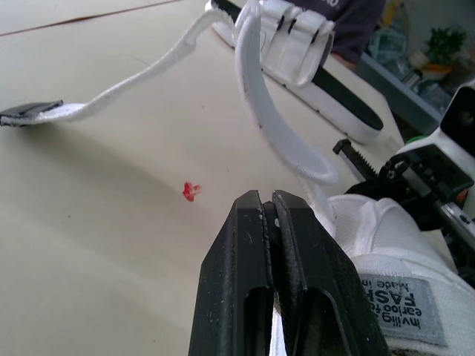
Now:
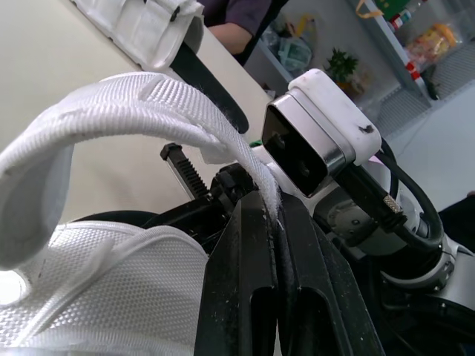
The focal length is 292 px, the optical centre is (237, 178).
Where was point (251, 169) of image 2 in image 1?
moved
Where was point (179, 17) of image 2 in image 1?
[318, 38]
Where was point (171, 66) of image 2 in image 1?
[312, 80]
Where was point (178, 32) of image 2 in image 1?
[317, 50]
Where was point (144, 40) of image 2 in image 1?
[289, 64]
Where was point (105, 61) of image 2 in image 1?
hidden
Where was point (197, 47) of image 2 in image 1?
[325, 60]
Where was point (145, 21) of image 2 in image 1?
[290, 47]
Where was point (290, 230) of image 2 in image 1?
on the gripper
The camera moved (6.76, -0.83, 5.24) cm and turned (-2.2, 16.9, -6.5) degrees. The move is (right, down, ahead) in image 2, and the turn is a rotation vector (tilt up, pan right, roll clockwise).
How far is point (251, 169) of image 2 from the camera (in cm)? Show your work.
Match in image 1: it moved, so can't triangulate
Estimated depth: about 7.6 cm
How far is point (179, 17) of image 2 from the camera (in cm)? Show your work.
Match in image 1: (318, 38)
Lens distortion: small
With the camera's turn undone = (318, 38) rotated by (2.2, -16.9, 6.5) degrees = (246, 36)
Disparity in x = 246 - 179 = 67 px
Pixels from centre = 246 - 237 = 9 px
Depth = (focal length * move right - pixels from centre * move ahead) / disparity = (292 * 6.76 - 9 * 5.24) / 67 = (1973.92 - 47.16) / 67 = 1926.76 / 67 = 28.8 cm
